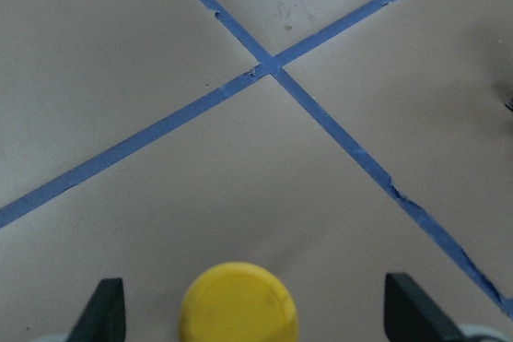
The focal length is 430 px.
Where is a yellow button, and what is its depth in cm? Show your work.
Location: (238, 307)
Opposite edges: (182, 307), (295, 307)
Span in pixels = 295 - 182 = 113 px
Real span ~ 3.6 cm
Depth = focal length * real span / span in pixels = 430 * 3.6 / 113 = 13.7 cm
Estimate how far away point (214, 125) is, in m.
0.26
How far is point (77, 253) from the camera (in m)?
0.22
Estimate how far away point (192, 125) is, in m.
0.26
